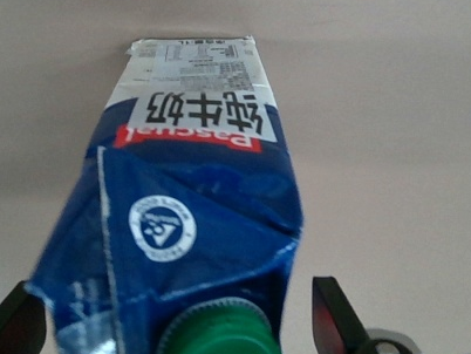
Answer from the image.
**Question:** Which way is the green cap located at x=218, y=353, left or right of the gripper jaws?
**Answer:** right

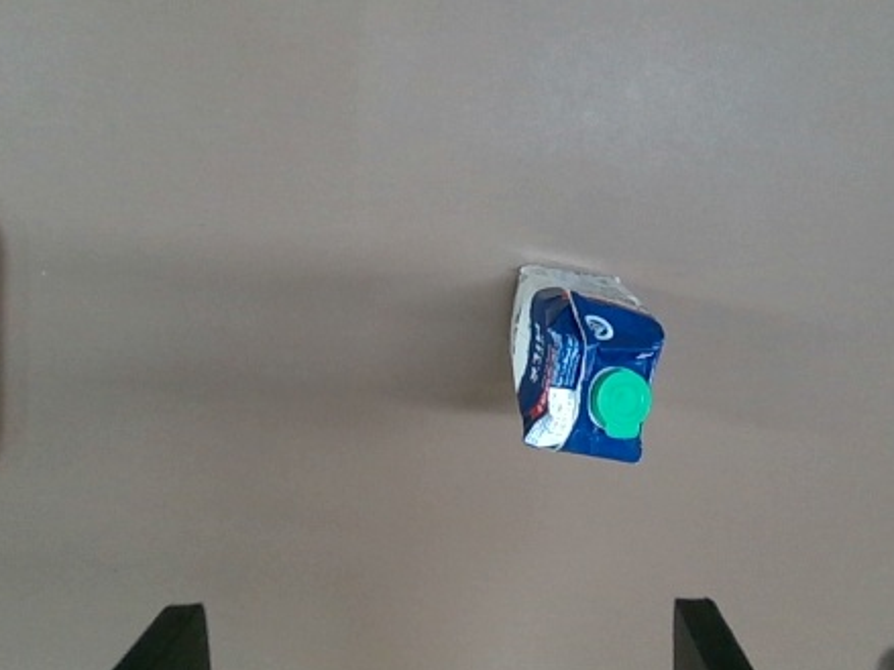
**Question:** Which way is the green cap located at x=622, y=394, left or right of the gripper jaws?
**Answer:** right

